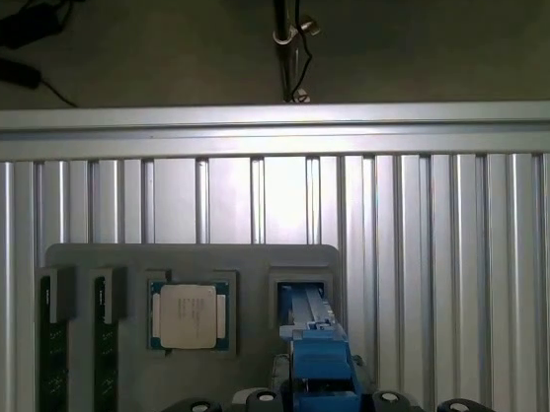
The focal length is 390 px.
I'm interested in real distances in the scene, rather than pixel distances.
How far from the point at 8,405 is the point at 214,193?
21.1 centimetres

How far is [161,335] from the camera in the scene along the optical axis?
25.3cm

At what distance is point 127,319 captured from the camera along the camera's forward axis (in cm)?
26.7

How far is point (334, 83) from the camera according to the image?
1100mm

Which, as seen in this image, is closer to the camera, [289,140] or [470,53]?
[289,140]

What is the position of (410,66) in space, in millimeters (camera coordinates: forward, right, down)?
(1096, 384, -396)

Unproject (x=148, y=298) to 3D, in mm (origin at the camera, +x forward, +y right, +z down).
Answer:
(259, -84, 62)

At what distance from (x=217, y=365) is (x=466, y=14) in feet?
4.02

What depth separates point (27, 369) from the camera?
0.28 m

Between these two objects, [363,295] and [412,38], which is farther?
[412,38]

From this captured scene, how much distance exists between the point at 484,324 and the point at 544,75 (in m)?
1.13

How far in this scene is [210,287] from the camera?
253 mm

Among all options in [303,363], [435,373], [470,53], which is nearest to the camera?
[303,363]

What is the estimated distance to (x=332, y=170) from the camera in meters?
0.28

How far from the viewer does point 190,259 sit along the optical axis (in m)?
0.27

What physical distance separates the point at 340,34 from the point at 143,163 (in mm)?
987

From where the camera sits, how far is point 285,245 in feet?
0.87
